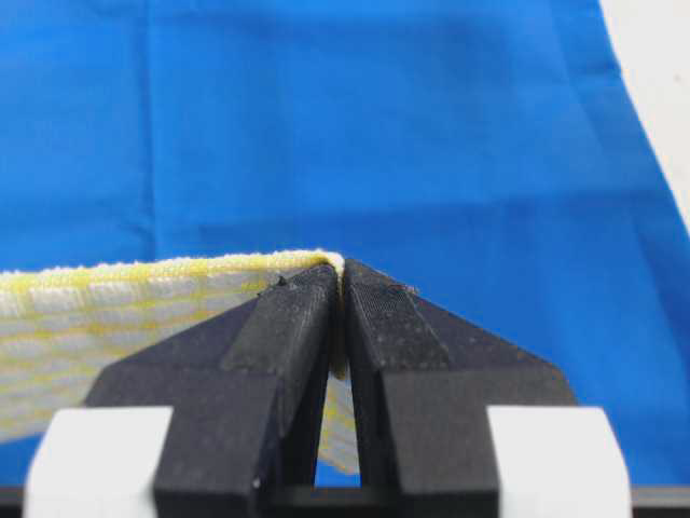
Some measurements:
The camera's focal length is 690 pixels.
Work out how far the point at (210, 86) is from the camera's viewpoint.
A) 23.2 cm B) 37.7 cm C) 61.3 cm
B)
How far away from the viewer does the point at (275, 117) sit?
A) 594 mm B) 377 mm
B)
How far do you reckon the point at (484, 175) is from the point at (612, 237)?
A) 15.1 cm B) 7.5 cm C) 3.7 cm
B)
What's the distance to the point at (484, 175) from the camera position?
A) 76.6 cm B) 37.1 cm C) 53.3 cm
B)
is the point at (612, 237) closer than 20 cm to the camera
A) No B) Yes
A)
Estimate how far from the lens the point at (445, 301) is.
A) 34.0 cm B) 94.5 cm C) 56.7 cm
A)
